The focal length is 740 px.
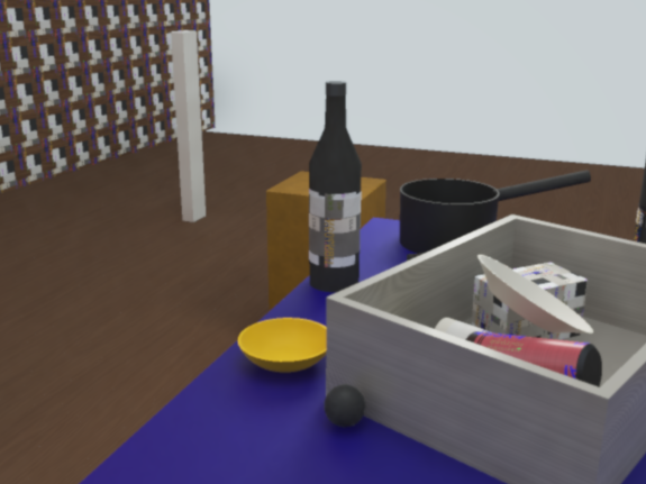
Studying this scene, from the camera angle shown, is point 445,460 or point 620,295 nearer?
point 445,460

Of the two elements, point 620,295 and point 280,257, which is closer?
point 620,295

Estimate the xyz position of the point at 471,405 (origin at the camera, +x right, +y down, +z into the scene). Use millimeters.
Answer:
(137, 151, 676)

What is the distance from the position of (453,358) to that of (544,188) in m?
0.69

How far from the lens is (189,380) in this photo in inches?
91.53

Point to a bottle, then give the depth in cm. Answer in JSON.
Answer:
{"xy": [334, 200], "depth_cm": 104.1}

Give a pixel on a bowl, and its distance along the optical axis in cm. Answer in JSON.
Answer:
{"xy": [284, 344], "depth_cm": 91.8}

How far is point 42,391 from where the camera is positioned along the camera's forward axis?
2.26 meters

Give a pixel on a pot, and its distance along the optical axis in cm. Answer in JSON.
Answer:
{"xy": [461, 219], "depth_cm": 119.9}

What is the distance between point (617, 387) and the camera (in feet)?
1.96

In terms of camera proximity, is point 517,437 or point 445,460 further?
point 445,460

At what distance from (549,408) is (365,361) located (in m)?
0.20

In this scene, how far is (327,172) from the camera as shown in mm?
1029

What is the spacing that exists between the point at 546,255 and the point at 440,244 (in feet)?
0.76

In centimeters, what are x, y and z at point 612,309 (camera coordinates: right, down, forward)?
(38.4, 8.9, 97.1)

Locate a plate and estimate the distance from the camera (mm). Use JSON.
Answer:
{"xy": [535, 295], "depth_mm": 882}

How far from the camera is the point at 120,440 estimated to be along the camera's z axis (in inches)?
79.39

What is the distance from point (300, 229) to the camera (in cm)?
232.1

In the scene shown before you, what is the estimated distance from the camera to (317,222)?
41.81 inches

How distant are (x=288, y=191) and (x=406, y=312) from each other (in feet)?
4.83

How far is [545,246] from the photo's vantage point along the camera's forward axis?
1015mm
